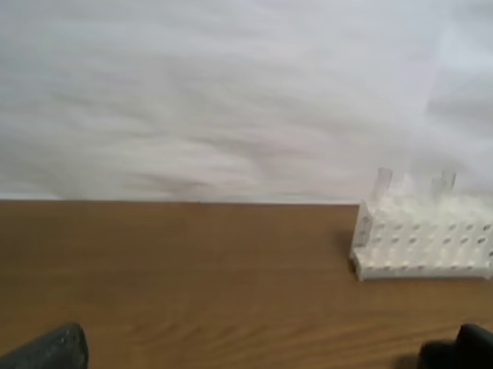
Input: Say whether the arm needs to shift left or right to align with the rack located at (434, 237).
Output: right
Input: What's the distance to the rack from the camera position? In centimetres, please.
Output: 44.4 cm
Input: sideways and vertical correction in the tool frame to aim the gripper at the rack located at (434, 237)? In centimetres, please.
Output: 18.9 cm to the right and 15.2 cm down
